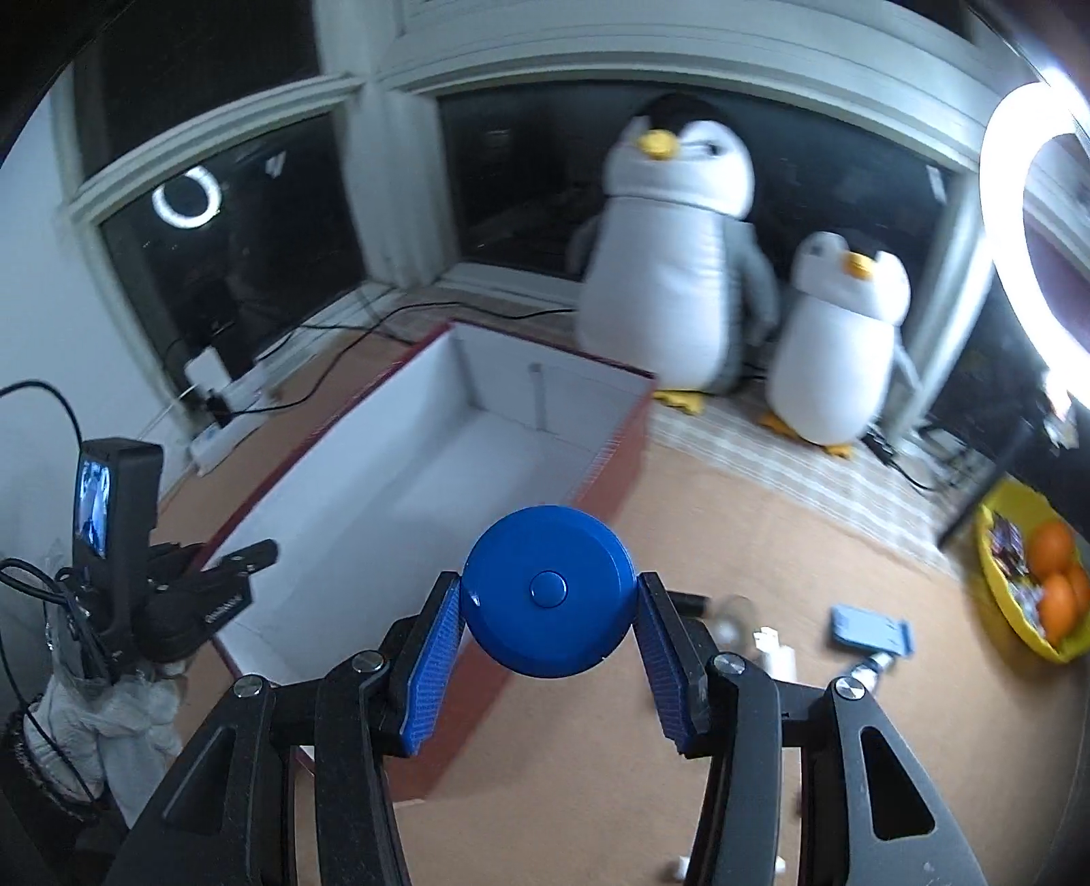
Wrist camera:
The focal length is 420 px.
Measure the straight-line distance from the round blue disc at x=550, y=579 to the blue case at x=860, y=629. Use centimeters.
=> ~28.1 cm
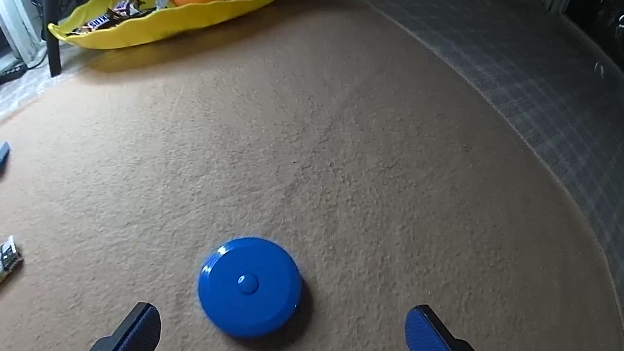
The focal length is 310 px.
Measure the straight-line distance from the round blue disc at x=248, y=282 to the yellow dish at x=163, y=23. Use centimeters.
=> ~24.0 cm
